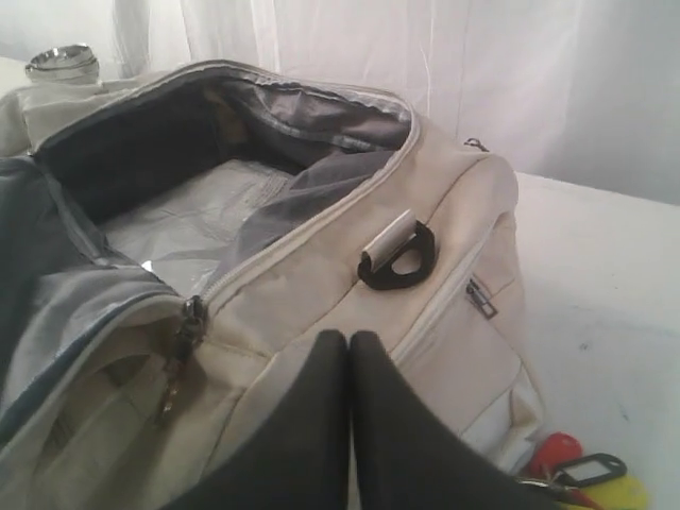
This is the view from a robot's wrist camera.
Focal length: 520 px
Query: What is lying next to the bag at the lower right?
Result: Some red and yellow items with a black clip are lying next to the bag.
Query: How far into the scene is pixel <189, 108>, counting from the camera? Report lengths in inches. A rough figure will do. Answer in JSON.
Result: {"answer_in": 18}
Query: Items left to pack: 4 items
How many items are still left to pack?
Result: There are 4 items left to pack.
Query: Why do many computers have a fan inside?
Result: The fan moves air through the computer to keep its parts from overheating.
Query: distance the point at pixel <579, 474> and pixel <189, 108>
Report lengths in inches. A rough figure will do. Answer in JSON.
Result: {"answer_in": 16}
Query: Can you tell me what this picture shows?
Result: An open beige backpack with a grey lining lies on a white surface, with a dark gripper in front and a few colourful items beside it.
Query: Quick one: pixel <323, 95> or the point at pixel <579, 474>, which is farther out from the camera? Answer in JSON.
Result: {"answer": "pixel <323, 95>"}
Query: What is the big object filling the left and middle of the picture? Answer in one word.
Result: Backpack
